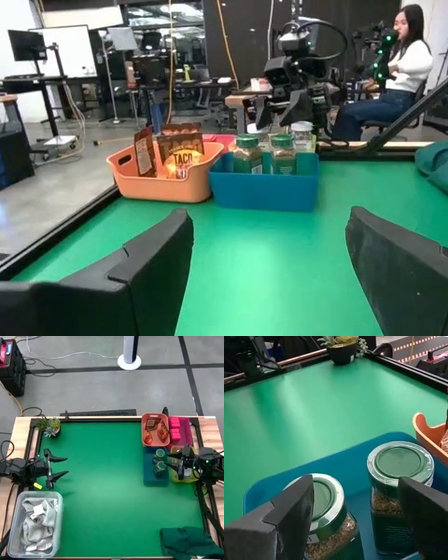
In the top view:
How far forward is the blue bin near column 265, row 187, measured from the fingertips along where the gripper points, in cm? 37.7 cm.
